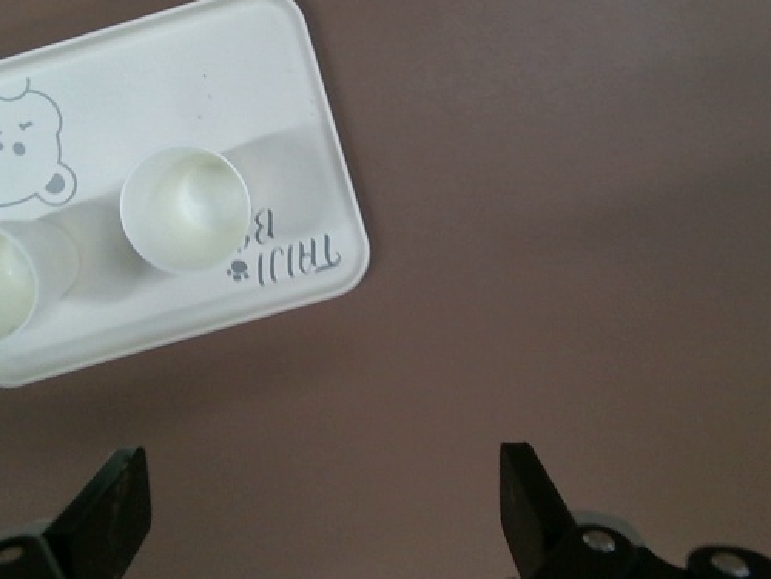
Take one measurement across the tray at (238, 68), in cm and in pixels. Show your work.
True size ≈ 22.4 cm
Opposite edges: (77, 38), (168, 343)
Size in pixels = sqrt((168 - 77)^2 + (343 - 38)^2) = 318 px
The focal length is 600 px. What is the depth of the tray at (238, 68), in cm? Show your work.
Depth = focal length * true size / size in pixels = 600 * 22.4 / 318 = 42.3 cm
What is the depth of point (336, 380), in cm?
45.2
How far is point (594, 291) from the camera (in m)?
0.446
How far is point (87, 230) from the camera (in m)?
0.430
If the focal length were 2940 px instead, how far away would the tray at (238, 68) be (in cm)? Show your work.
Depth = focal length * true size / size in pixels = 2940 * 22.4 / 318 = 207.1 cm
